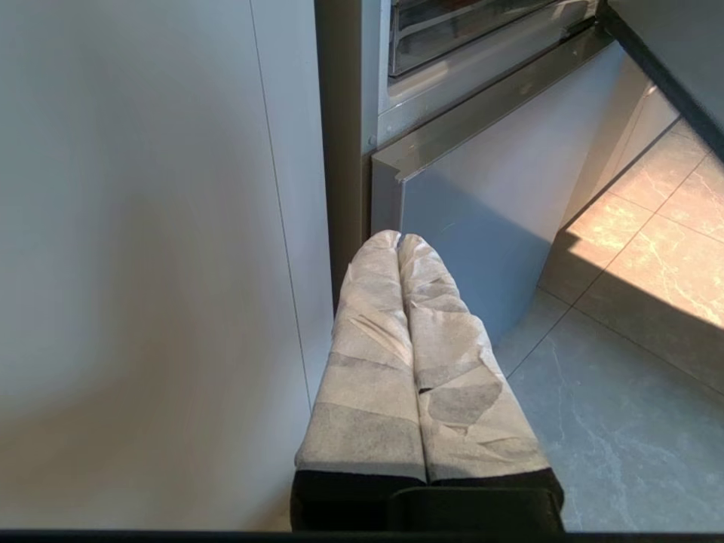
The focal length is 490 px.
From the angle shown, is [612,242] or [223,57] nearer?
[223,57]

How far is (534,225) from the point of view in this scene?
96.0cm

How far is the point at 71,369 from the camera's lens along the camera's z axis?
0.399 metres

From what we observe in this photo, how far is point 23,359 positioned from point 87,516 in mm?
240

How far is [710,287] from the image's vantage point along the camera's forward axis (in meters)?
1.438

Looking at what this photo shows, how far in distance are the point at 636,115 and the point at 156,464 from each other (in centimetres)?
152.0

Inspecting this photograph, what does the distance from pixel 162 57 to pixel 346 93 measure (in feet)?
0.660

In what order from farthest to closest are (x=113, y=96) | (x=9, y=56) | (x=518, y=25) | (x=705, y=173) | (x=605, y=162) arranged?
(x=705, y=173) > (x=605, y=162) > (x=518, y=25) > (x=113, y=96) > (x=9, y=56)

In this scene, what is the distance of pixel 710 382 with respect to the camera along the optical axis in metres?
1.228

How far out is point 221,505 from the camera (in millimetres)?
732

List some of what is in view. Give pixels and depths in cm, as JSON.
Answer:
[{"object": "bottom fridge panel", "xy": [474, 219], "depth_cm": 70.3}]

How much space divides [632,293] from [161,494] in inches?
52.65

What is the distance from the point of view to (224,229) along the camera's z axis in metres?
0.455

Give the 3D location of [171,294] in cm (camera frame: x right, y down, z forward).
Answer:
(-17.3, 2.1, 44.4)

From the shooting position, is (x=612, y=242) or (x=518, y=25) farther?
(x=612, y=242)

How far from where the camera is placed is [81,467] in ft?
1.518

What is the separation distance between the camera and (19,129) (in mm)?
290

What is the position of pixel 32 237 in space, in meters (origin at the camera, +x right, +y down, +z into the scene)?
(-0.221, -0.023, 0.325)
